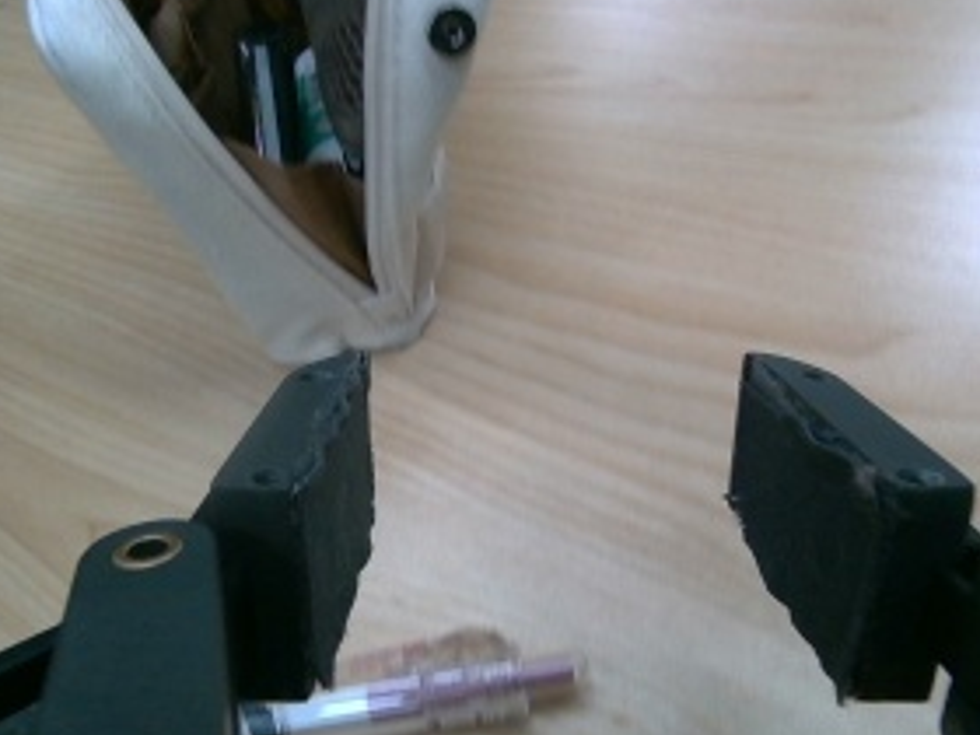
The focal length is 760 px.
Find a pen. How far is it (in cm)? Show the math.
Pixel: (428, 694)
Opposite edges: (408, 673), (416, 732)
Apparent size = √((416 - 408)² + (732 - 673)²) = 60 px
Physical size ≈ 1.0 cm
Depth = focal length · physical size / apparent size = 760 · 1.0 / 60 = 12.7 cm
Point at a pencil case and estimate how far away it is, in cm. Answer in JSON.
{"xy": [260, 239], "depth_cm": 16.9}
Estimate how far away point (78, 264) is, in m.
0.258
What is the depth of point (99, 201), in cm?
28.4
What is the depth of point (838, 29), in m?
0.276
